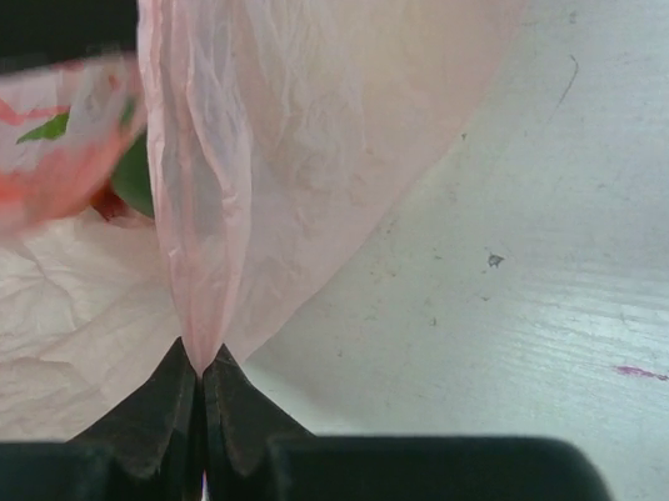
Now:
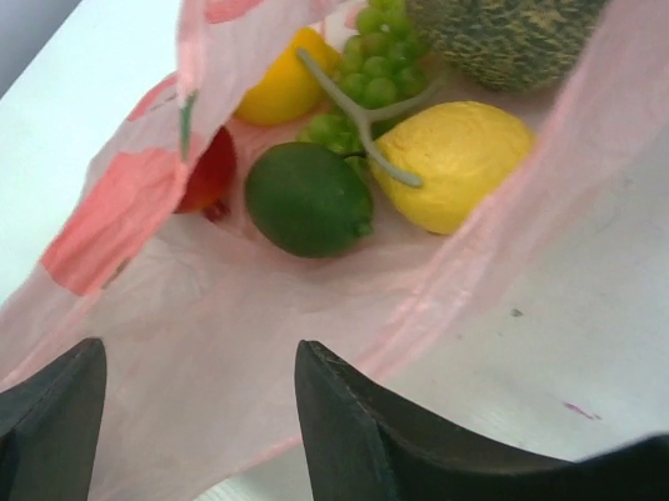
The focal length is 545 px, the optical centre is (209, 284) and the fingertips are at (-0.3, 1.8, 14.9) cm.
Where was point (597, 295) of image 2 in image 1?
[598, 188]
